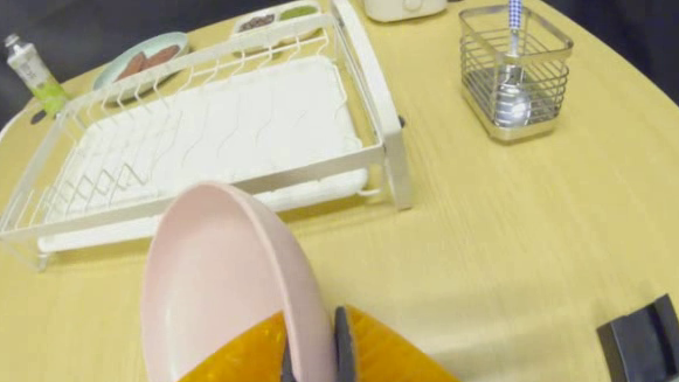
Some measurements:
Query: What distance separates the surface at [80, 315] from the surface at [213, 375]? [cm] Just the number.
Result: 27.3
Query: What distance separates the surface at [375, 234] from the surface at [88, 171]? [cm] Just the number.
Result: 36.2
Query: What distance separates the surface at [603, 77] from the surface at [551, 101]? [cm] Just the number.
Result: 16.1
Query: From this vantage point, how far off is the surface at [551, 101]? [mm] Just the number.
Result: 275
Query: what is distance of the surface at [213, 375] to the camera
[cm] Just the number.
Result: 9.3
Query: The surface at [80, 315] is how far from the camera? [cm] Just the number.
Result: 26.6
